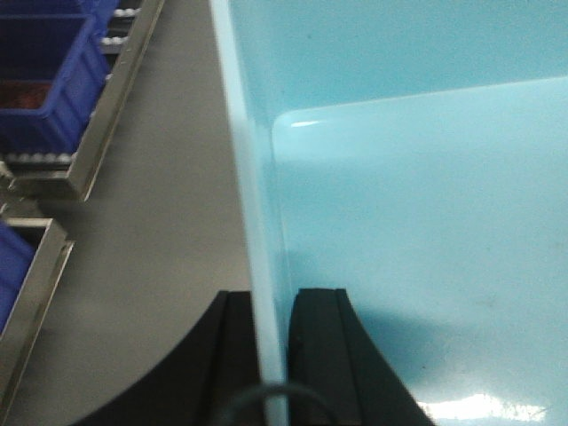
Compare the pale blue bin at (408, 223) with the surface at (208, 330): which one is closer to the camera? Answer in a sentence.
The pale blue bin at (408, 223) and the surface at (208, 330) differ in depth, and the closer of them is the surface at (208, 330).
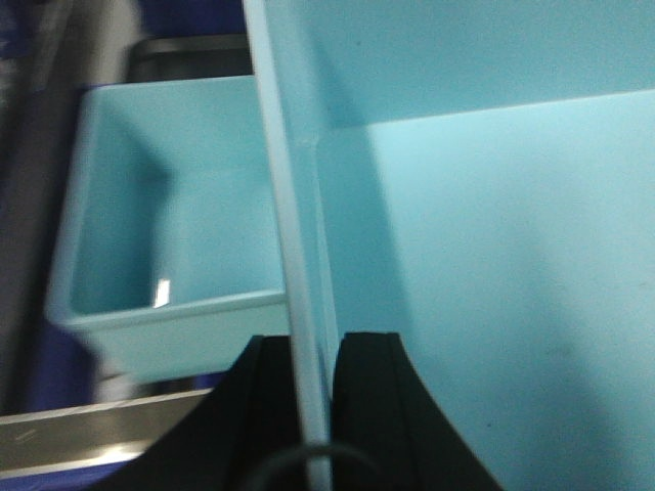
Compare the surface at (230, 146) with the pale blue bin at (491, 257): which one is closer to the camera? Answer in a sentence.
The surface at (230, 146) and the pale blue bin at (491, 257) differ in depth, and the closer of them is the pale blue bin at (491, 257).
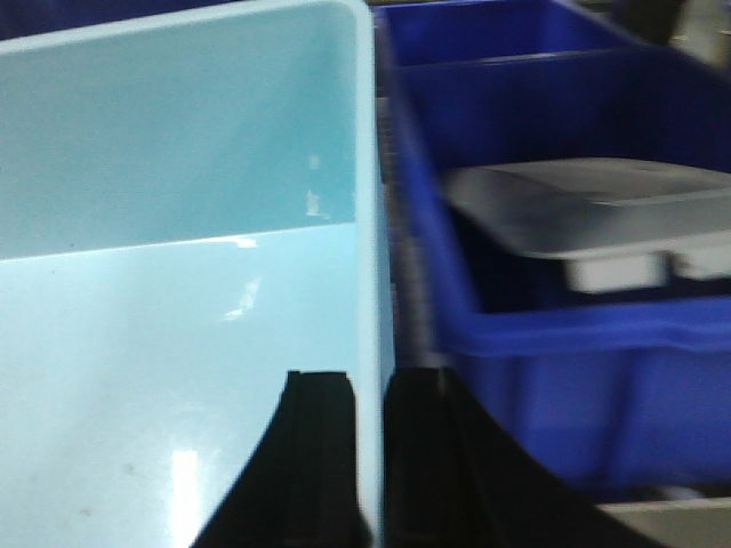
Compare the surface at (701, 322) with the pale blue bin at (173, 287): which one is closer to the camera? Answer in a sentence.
The surface at (701, 322) and the pale blue bin at (173, 287) differ in depth, and the closer of them is the pale blue bin at (173, 287).
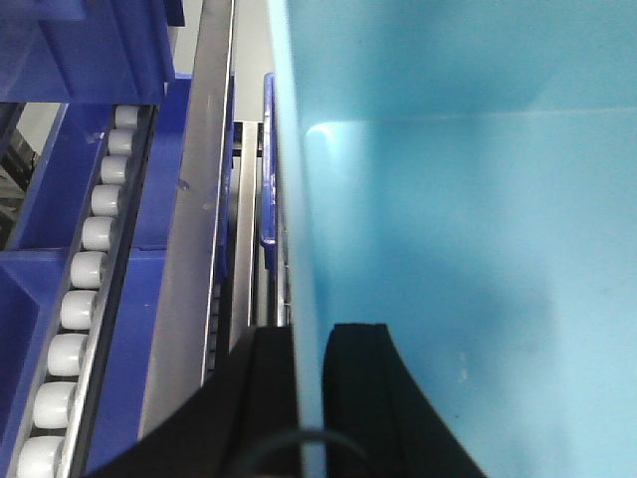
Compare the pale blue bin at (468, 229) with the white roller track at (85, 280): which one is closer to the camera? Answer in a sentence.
The pale blue bin at (468, 229) and the white roller track at (85, 280) differ in depth, and the closer of them is the pale blue bin.
